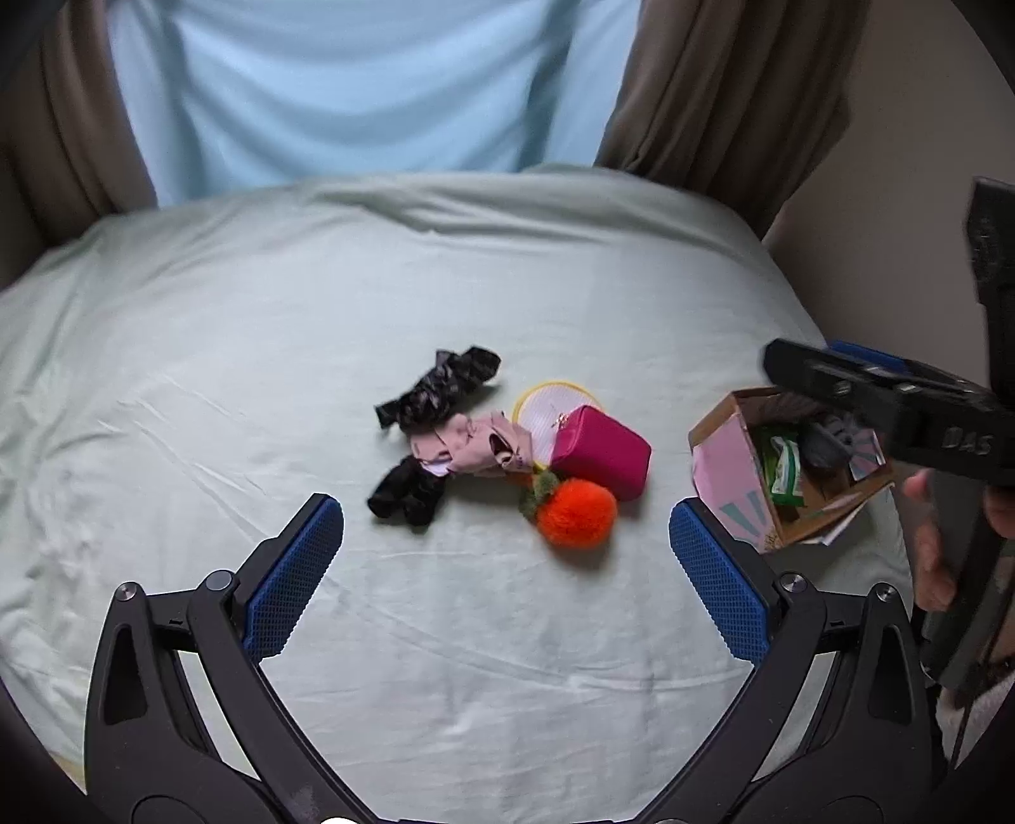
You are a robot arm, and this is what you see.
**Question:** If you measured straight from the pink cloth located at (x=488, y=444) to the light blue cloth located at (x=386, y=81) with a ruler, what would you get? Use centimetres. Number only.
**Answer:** 83.7

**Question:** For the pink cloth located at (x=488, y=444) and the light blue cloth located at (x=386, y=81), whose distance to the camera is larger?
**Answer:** light blue cloth

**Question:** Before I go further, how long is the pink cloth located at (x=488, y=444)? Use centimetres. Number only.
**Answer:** 11.9

